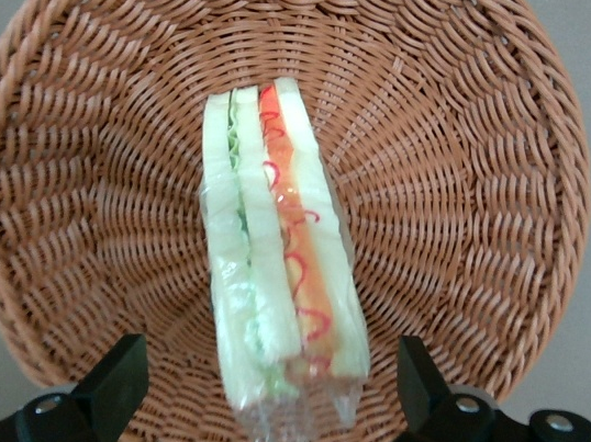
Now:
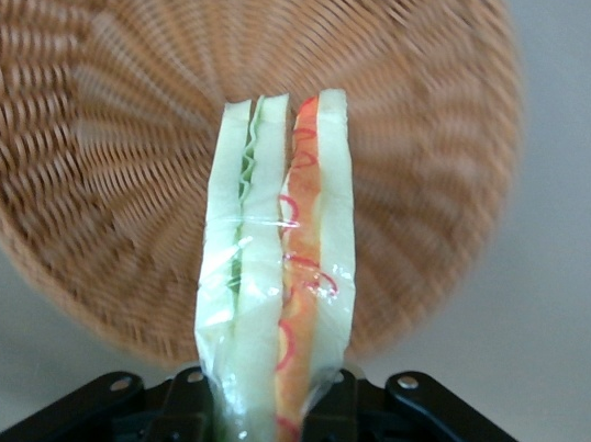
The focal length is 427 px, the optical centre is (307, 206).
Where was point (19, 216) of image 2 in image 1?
[23, 293]
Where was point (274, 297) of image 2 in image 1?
moved
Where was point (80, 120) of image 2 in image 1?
[102, 184]
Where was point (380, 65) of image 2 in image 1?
[434, 148]
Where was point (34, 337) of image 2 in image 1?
hidden
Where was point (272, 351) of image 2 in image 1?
moved
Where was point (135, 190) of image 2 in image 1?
[156, 264]
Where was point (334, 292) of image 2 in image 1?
moved
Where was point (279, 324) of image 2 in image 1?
moved
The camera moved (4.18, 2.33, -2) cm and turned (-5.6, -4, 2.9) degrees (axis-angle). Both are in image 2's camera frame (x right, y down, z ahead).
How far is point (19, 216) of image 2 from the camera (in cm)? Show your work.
Match in image 1: (23, 293)
Lens distortion: small
Corrected for the turn = (23, 293) rotated by (5.6, 4, -2.9) degrees = (72, 260)
Disparity in x = 72 - 19 = 53 px
Pixels from centre = 72 - 307 = -235 px
Depth = (focal length × move right - pixels from centre × move ahead) / disparity = (427 × 4.18 - (-235) × (-2)) / 53 = (1784.86 - 470) / 53 = 1314.86 / 53 = 24.8 cm
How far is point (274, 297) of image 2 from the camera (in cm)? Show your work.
Match in image 1: it moved, so can't triangulate
Estimated depth ≈ 11.3 cm
